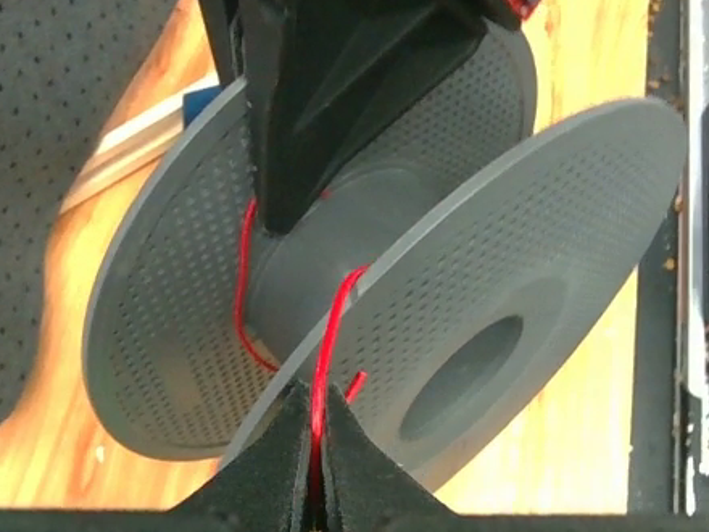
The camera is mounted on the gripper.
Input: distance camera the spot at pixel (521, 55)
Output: 240 millimeters.
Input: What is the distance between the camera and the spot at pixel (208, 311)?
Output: 208 millimeters.
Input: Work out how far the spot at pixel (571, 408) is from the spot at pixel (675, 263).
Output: 147 millimeters.
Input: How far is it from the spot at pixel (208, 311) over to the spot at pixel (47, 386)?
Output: 350 millimeters.
